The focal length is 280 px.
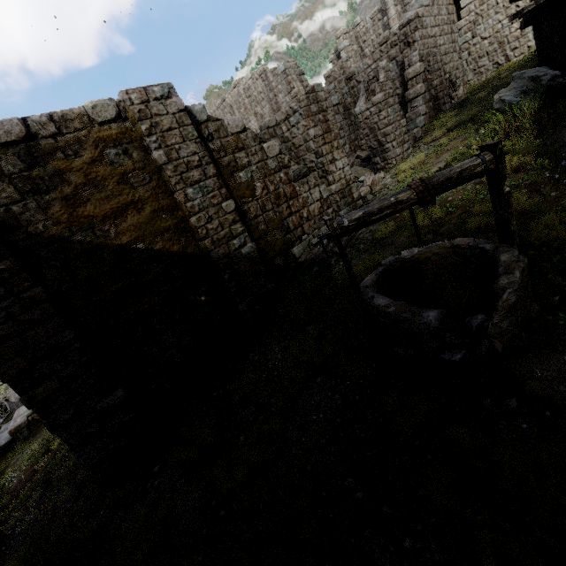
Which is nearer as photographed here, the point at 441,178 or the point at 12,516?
the point at 441,178

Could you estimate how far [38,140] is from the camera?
18.7 feet

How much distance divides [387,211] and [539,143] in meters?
5.15

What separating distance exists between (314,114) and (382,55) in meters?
10.4

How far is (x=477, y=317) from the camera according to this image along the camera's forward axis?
316 centimetres

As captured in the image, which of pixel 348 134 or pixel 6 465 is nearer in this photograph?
pixel 6 465

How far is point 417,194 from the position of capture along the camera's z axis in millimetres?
3395

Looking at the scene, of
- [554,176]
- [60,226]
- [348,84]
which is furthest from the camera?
[348,84]

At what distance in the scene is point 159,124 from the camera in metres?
6.71

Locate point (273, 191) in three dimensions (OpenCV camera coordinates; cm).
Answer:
(-30, -293, 906)

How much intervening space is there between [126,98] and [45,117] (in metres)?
1.62

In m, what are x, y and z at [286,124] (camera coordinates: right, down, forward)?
(0.11, -5.73, 10.22)

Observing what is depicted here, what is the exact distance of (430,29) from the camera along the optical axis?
1498cm

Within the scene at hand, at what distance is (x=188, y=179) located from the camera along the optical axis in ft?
23.4

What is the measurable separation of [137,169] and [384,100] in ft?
34.7

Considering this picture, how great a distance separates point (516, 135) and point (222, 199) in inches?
312

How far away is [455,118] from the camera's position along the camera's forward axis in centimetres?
1258

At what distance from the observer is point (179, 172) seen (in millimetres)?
6996

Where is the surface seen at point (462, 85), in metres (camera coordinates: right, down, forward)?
(11.03, -12.18, 17.44)

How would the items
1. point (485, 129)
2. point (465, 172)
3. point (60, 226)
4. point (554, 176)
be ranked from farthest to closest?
point (485, 129) → point (60, 226) → point (554, 176) → point (465, 172)

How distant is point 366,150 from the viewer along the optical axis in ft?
63.0

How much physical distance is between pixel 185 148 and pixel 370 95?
10.1 metres

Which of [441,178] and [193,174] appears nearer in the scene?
[441,178]
